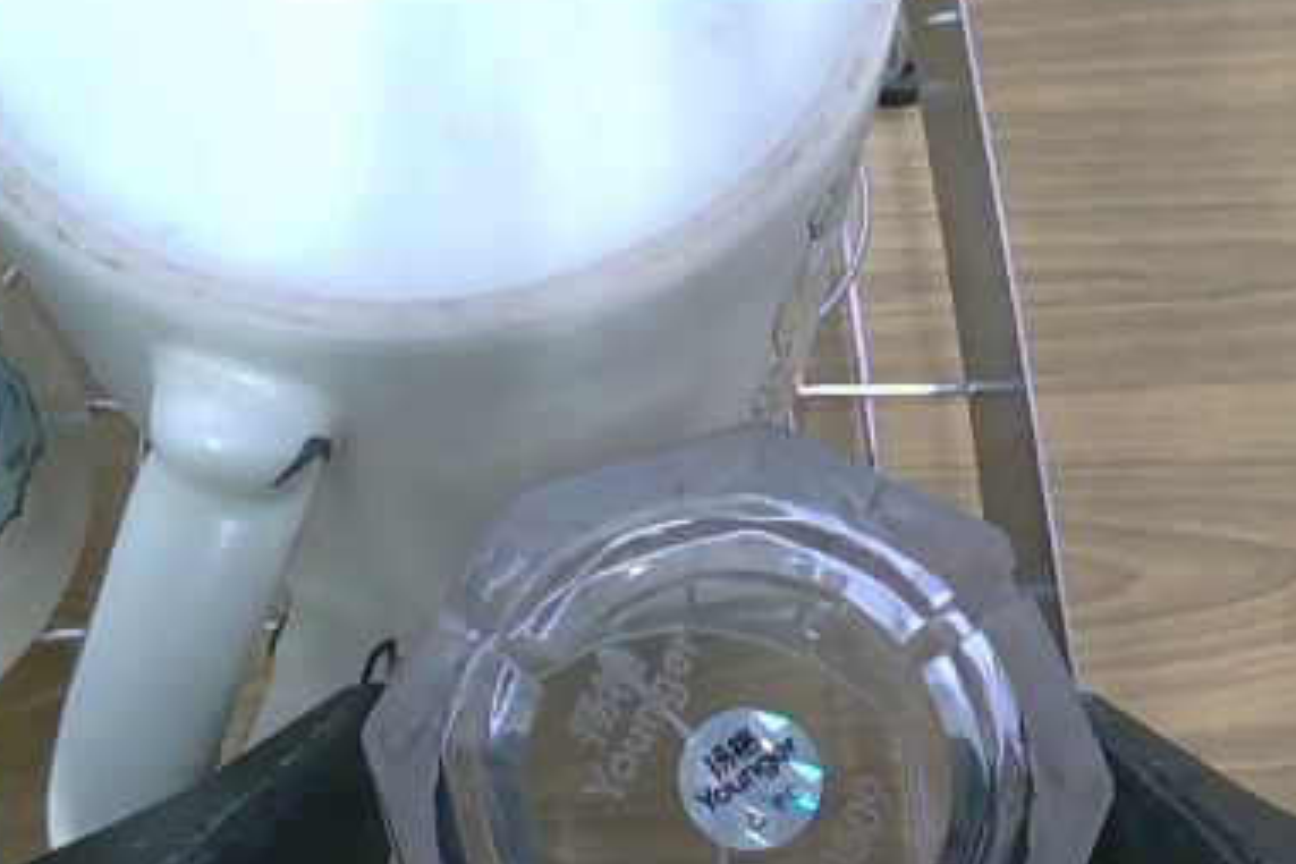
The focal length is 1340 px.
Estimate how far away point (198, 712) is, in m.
0.130
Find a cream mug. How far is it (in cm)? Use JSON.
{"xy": [420, 151], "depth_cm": 12.2}
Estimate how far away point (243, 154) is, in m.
0.119
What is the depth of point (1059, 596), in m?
0.275
